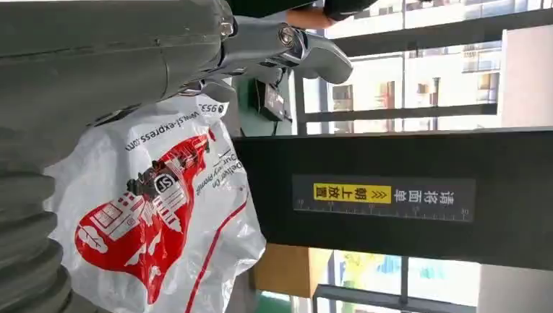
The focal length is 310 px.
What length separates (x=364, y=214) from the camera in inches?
14.40

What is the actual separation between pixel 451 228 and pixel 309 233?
0.163 m

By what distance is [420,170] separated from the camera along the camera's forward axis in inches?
13.13

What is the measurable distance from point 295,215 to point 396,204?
12.5 centimetres

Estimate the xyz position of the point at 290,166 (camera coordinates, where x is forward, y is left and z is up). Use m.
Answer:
(0.392, -0.018, -0.013)

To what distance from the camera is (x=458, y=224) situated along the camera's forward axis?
328 mm

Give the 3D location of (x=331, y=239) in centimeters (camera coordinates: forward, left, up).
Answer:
(38.8, -6.9, -10.5)

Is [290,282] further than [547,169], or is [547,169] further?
[290,282]

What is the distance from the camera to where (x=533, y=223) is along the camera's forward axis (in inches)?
11.86

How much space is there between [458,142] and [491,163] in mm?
36

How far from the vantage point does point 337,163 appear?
0.369 meters

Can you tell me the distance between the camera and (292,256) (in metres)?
0.505

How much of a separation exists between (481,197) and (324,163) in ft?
0.547

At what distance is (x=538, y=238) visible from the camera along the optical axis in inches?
11.87

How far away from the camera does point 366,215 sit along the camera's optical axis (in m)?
0.365

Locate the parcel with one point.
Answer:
(158, 228)

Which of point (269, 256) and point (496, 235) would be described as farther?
point (269, 256)
